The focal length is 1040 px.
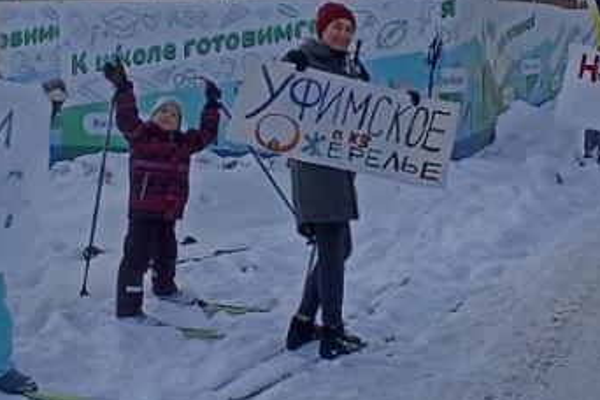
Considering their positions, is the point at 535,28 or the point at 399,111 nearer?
the point at 399,111

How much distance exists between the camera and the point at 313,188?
17.3 ft

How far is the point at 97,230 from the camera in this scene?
8857mm

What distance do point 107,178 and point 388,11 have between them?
3.65 meters

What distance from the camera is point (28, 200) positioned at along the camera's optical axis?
187 inches

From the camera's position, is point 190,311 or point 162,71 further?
point 162,71

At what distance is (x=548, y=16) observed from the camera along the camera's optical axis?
1802 cm

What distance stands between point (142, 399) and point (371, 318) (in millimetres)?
1647

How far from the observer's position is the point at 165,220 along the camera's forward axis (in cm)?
635

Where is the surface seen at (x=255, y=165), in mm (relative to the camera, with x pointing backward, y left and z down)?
(-11445, 486, -382)

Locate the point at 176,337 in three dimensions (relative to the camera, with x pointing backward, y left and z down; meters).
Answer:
(-5.66, 0.65, 0.72)

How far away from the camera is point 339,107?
215 inches

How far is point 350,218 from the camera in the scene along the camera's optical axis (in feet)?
17.6

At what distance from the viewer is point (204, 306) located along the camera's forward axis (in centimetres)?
625

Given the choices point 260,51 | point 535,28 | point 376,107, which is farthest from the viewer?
point 535,28

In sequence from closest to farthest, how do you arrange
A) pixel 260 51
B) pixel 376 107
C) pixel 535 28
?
pixel 376 107 < pixel 260 51 < pixel 535 28

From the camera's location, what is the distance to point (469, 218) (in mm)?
8673

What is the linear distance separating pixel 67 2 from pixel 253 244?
5625 millimetres

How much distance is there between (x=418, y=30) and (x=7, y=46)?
5014 mm

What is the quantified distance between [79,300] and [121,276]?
22.3 inches

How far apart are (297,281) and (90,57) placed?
21.6 ft

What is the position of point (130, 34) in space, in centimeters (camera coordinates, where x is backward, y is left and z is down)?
(-1250, 203, -200)
